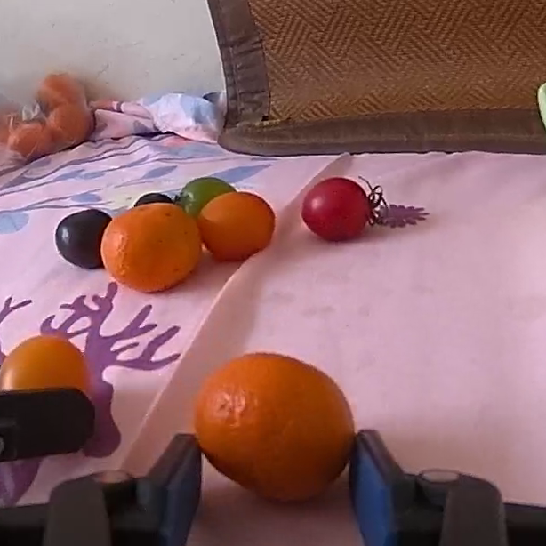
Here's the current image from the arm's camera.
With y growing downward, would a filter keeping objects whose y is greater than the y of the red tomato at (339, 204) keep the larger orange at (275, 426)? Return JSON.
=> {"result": "yes"}
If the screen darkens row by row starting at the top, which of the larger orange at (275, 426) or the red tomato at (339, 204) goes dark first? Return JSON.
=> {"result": "the red tomato"}
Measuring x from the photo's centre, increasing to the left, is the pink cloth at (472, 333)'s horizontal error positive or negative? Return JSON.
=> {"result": "negative"}
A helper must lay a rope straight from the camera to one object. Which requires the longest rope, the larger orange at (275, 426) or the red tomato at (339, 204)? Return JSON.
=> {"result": "the red tomato"}
